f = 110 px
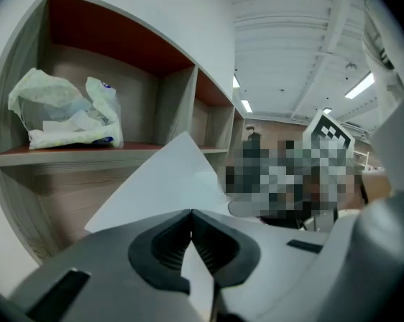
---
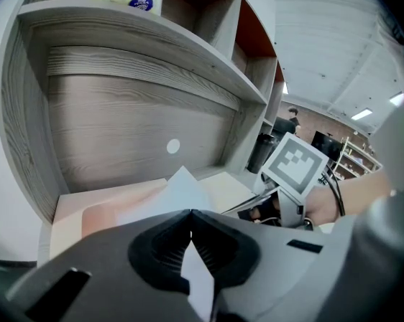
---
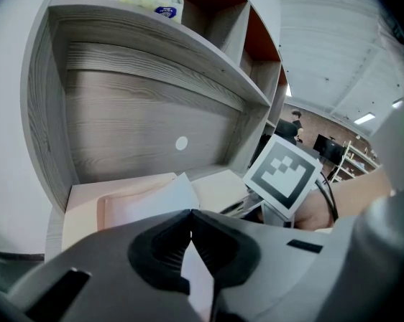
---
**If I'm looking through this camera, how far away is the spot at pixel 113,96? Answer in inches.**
6.3 inches

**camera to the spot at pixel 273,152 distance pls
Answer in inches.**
4.1 inches

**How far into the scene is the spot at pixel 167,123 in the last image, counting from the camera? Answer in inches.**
10.9 inches

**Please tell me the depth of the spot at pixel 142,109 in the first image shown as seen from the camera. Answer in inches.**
9.8 inches

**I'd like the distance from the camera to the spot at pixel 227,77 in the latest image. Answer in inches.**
9.3 inches

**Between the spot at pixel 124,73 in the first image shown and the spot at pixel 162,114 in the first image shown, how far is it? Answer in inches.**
5.7 inches

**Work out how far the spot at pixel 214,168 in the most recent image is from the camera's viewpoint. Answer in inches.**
19.6 inches

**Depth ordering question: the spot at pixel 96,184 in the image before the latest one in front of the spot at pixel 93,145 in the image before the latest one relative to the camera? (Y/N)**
N

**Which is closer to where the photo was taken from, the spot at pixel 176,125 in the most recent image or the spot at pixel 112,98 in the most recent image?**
the spot at pixel 112,98 in the most recent image

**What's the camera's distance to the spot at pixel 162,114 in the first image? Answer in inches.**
10.5 inches

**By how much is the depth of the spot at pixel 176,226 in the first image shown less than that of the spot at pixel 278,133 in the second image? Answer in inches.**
37.8 inches

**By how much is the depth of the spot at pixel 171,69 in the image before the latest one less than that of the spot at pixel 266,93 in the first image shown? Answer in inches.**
103.4 inches

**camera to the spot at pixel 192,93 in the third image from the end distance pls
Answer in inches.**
8.6 inches

